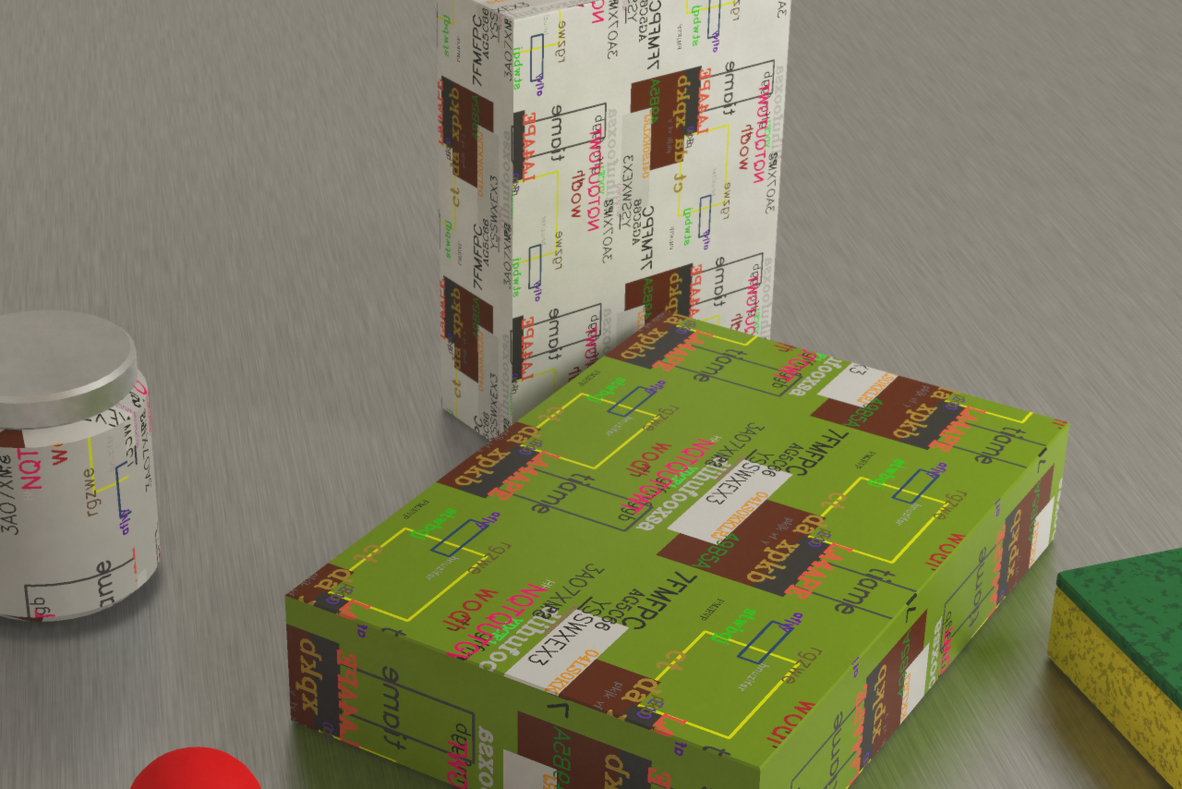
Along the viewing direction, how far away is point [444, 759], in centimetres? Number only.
87.8
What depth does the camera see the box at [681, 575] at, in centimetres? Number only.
90.4
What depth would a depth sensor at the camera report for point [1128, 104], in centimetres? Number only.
152.3
